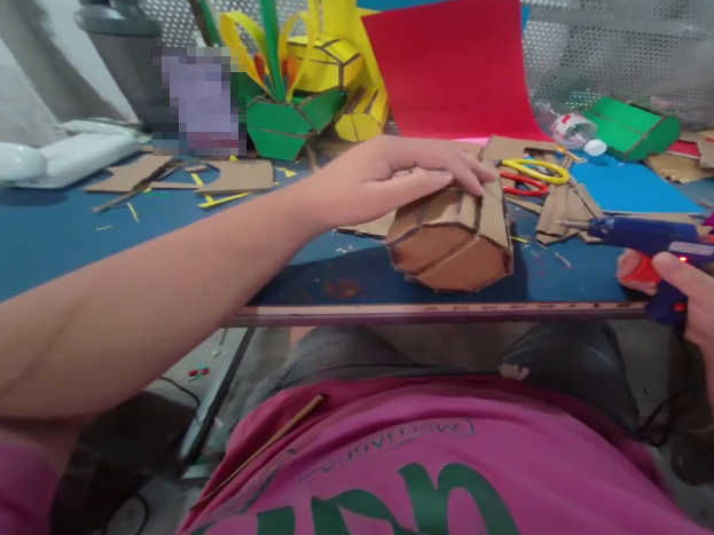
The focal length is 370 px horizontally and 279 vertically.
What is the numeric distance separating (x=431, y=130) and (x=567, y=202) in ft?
1.088

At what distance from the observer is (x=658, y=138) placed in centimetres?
47.6

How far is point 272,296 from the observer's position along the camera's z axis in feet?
1.082

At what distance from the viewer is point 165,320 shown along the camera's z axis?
0.264m

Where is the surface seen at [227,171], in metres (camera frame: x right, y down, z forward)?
(-0.158, -0.161, 0.500)

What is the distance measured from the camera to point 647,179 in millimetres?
464

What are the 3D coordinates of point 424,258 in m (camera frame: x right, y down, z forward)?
(0.053, -0.009, 0.282)

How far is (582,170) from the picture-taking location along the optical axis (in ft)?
1.600

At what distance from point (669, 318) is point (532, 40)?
0.653 meters

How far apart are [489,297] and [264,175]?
344 millimetres

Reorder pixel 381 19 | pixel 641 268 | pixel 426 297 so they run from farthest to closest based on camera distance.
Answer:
pixel 381 19
pixel 426 297
pixel 641 268

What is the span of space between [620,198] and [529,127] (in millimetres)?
270

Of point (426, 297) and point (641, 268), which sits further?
point (426, 297)

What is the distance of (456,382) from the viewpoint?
43.2 centimetres

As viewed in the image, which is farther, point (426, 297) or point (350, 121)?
point (350, 121)

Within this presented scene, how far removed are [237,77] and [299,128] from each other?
0.133m

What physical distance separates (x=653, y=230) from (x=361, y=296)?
23.4cm

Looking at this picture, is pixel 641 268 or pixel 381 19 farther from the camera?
pixel 381 19

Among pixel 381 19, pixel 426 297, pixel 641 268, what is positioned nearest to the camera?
pixel 641 268

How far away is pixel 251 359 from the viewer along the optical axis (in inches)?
49.03

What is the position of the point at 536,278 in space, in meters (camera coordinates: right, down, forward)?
(0.165, 0.016, 0.316)

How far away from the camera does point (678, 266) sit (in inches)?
8.18

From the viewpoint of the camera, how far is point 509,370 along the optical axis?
1.412 ft
